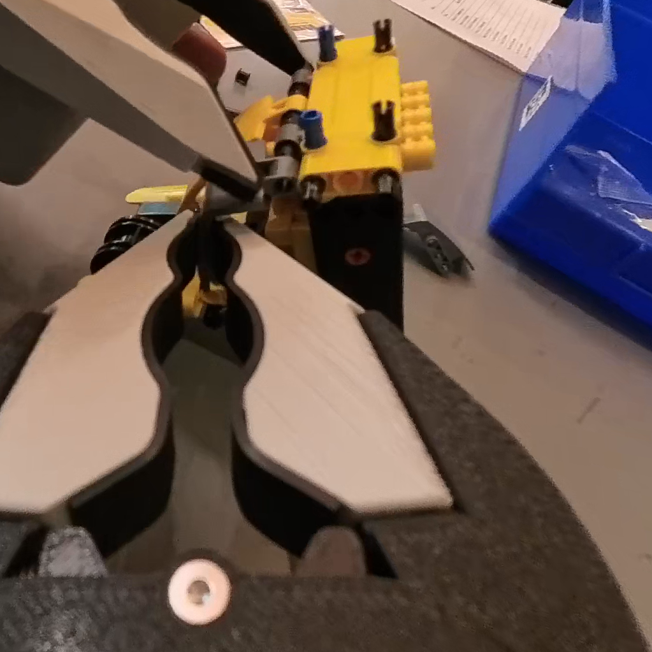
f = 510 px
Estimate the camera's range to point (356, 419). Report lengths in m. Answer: 0.081 metres
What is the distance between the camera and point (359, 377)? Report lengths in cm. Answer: 8.7 centimetres
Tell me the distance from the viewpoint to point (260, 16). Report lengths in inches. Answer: 5.8 inches
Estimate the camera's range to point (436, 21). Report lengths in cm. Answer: 50.5 centimetres
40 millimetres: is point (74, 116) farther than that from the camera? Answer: yes
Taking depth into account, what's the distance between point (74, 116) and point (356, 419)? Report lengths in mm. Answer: 89 millimetres
